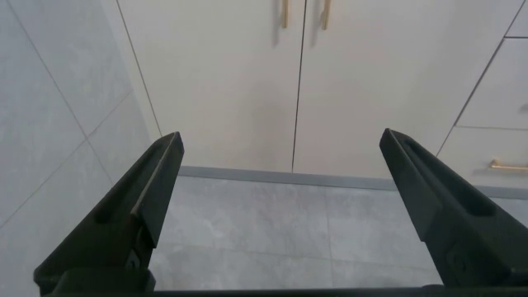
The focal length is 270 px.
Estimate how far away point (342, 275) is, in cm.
77.2
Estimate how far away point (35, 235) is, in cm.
45.4
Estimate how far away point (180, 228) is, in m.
0.873
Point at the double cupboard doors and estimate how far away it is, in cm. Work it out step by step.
Position in the image: (239, 91)
Opposite edges: (147, 89), (472, 89)
Apparent size = 472 − 147 = 325 px
Actual size ≈ 79.8 cm
Depth = focal length × actual size ÷ apparent size = 270 × 79.8 ÷ 325 = 66.3 cm
